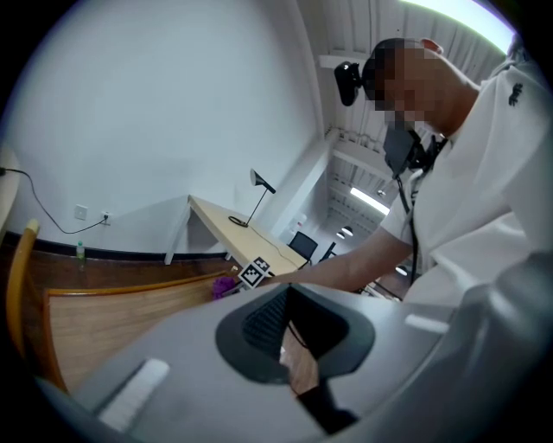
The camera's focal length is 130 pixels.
Looking through the camera, the surface at [340, 213] is about 5.18 m away.
As far as I can tell, the surface at [300, 236] is 2.45 m from the camera.
In the depth comparison of the surface at [254, 144] and the surface at [302, 158], the closer one is the surface at [254, 144].
From the viewpoint of this photo, the surface at [324, 101] is 1.40 m away.
From the surface at [219, 208] to the surface at [254, 144] it is 0.73 m.
The z-distance from the camera to the surface at [275, 234] is 2.27 m.
From where the picture was taken, the surface at [219, 208] is about 1.16 m away.
